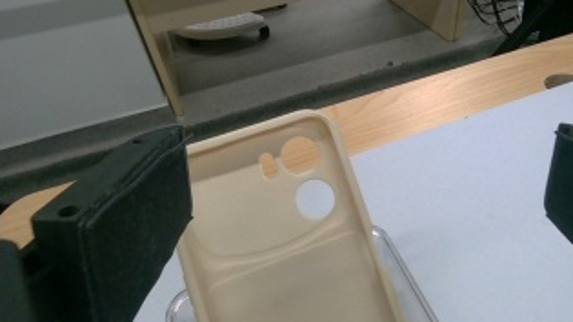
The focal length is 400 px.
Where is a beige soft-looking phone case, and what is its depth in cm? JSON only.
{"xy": [288, 277], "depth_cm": 17.4}
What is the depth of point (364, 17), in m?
1.917
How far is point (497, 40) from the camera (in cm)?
167.6
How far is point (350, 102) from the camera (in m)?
0.416
